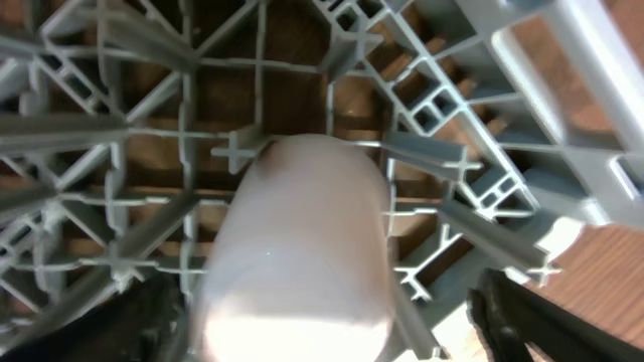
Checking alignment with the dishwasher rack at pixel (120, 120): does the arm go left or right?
The answer is left.
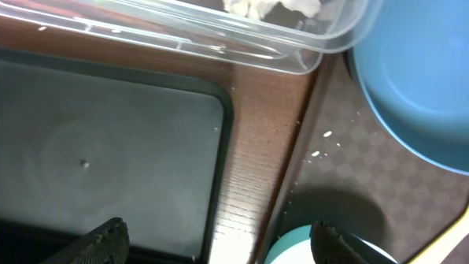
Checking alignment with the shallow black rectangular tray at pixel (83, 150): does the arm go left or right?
The answer is left.
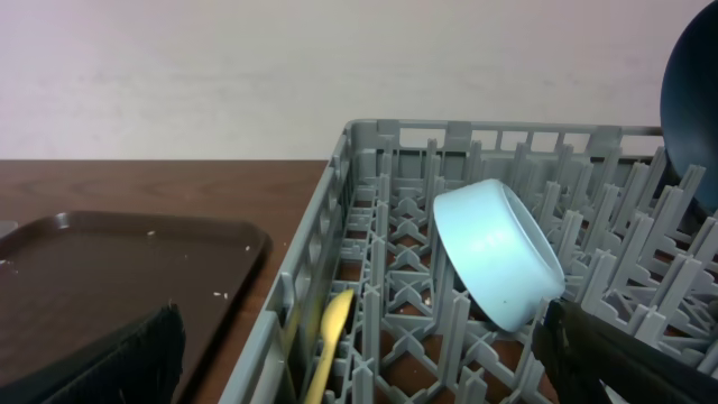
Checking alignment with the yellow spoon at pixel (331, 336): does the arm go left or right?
The answer is left.
